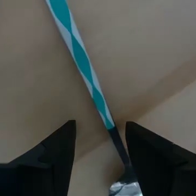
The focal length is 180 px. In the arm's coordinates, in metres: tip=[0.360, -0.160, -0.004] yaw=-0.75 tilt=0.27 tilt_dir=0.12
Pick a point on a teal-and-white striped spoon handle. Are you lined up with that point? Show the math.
Teal-and-white striped spoon handle: at (77, 60)
Going straight down, the gripper lands at: (102, 129)
Gap right in the picture ≈ -0.016 m
Gap up in the picture ≈ 0.042 m
Picture right, in the arm's axes = (cos(yaw), sin(yaw)) = (cos(-0.75), sin(-0.75)) = (0.732, -0.682)
Picture up, in the arm's axes = (-sin(yaw), cos(yaw)) = (0.682, 0.732)
Move = gap right · picture right + gap up · picture up = -0.016 · (0.732, -0.682) + 0.042 · (0.682, 0.732) = (0.017, 0.042) m
Goal = tip + move = (0.360, -0.160) + (0.017, 0.042) = (0.377, -0.118) m
Distance to move = √(0.017² + 0.042²) = 0.045 m
Lined up (within 0.02 m)? 0.045 ≥ 0.02, so no
